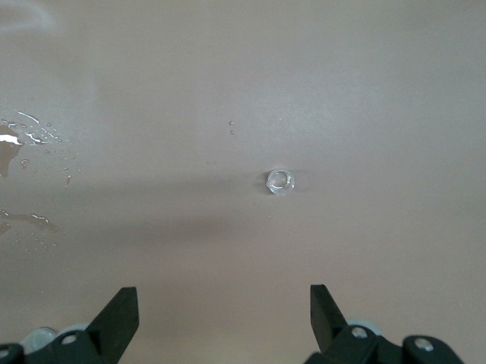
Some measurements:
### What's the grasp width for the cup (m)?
0.058

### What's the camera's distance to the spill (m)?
0.623

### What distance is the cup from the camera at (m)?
0.627

